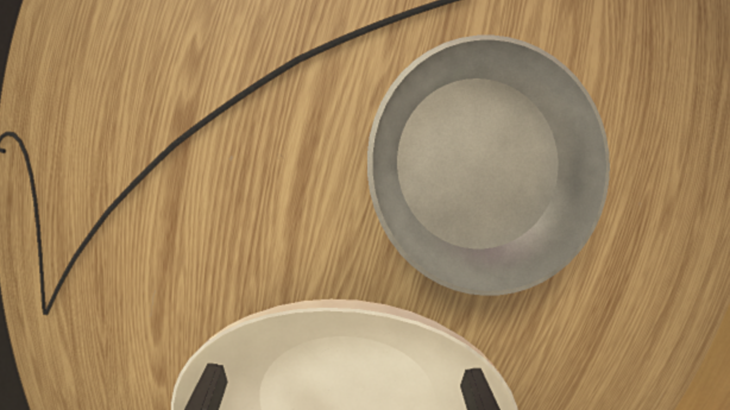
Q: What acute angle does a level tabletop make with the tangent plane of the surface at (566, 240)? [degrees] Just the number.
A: 75
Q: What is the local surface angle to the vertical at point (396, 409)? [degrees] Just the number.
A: 90
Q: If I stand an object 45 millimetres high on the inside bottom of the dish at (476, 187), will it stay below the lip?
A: No
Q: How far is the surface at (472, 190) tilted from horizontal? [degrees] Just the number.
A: 0
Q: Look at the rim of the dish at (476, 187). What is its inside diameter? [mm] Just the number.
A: 103
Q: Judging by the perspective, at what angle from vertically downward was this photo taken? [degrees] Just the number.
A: 9
